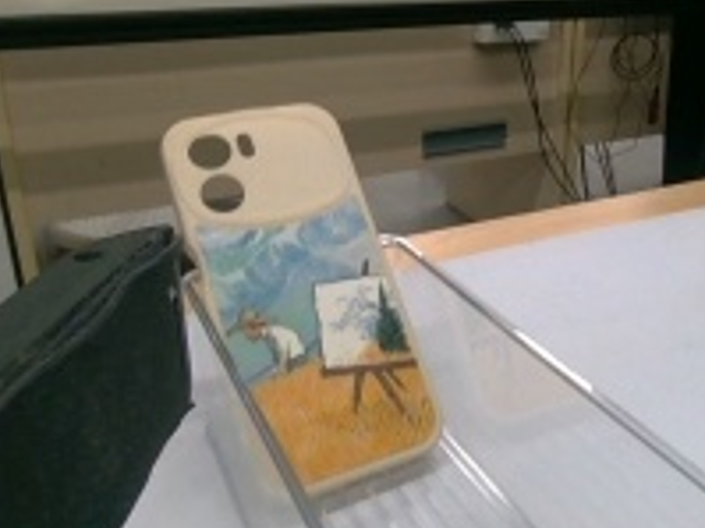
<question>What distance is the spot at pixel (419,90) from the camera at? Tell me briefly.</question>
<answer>Roughly 1627 millimeters.</answer>
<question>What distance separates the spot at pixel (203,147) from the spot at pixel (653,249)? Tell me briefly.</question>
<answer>Straight line: 321 millimeters.</answer>
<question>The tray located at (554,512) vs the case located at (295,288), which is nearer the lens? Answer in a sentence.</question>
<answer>It's the tray.</answer>
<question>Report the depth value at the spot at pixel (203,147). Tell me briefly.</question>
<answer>Close to 344 millimeters.</answer>
